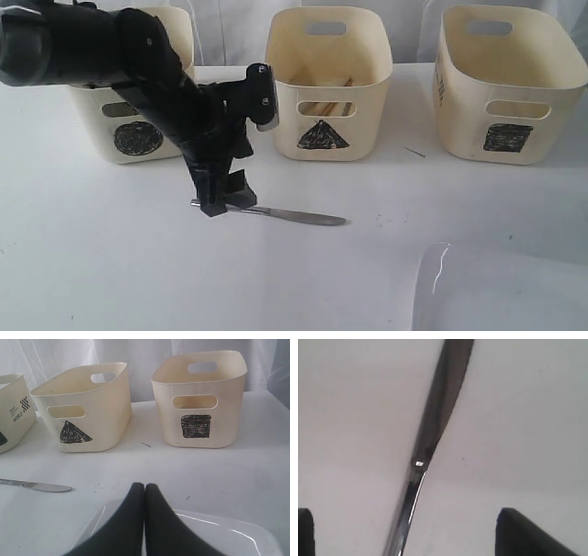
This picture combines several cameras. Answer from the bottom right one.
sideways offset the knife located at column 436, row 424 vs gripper right by 1.9cm
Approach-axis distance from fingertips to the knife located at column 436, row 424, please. 8.8cm
